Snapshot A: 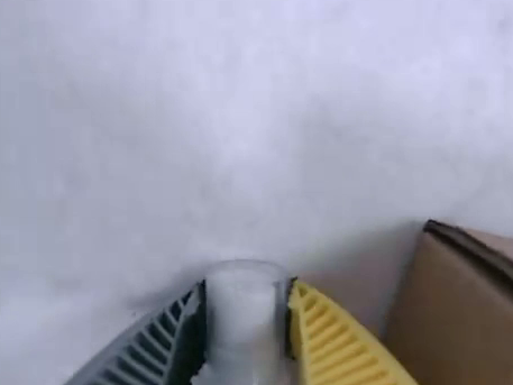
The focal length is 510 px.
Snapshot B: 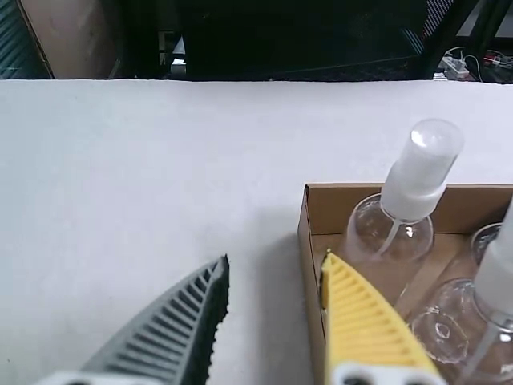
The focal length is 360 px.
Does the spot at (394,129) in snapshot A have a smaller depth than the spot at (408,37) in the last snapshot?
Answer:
Yes.
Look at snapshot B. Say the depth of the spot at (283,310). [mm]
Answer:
Around 247 millimeters.
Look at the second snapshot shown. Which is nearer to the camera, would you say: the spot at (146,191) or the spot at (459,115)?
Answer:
The spot at (146,191).
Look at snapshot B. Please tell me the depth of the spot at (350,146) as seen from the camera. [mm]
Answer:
Around 368 millimeters.
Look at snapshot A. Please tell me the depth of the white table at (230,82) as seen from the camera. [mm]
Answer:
Around 133 millimeters.
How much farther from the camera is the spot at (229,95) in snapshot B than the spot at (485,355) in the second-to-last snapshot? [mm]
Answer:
325 millimeters.
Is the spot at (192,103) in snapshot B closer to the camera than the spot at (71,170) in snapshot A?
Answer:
No.
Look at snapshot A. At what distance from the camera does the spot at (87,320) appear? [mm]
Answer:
Around 139 millimeters.
